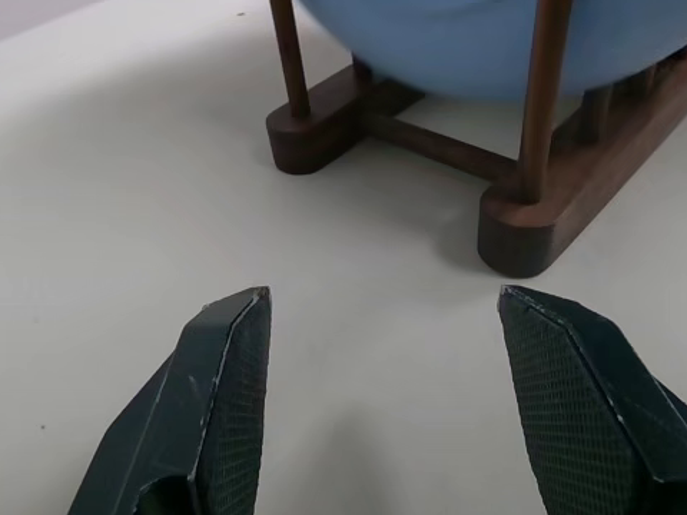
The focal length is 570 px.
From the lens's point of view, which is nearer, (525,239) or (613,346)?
(613,346)

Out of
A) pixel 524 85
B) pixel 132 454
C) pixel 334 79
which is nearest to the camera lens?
pixel 132 454

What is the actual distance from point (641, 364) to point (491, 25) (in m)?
0.105

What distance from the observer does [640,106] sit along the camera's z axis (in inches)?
7.61

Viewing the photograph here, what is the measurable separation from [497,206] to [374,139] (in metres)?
0.081

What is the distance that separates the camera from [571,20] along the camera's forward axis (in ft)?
0.439

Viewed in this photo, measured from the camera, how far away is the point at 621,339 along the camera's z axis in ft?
0.247

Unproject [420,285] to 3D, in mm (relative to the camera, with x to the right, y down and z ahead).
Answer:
(23, 8, 168)

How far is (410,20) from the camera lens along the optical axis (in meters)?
0.160

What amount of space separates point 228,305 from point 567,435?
0.052m

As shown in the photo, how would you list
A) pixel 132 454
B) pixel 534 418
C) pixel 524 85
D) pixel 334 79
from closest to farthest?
pixel 132 454
pixel 534 418
pixel 524 85
pixel 334 79

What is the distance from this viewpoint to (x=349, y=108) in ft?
0.712

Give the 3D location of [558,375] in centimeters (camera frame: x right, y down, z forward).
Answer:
(3.0, 1.6, 7.8)

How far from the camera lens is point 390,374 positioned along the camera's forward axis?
0.473 ft

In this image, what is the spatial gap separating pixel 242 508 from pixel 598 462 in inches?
1.76

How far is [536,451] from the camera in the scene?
0.090 meters

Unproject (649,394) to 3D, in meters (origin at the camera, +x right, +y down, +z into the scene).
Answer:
(0.036, 0.016, 0.067)

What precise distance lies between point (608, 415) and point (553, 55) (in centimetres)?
9.5

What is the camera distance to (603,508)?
6.7 cm

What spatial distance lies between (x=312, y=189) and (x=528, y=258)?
8.5 centimetres

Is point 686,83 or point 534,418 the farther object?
point 686,83

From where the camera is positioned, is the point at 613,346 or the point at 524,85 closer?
the point at 613,346

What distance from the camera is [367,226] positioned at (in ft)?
0.627
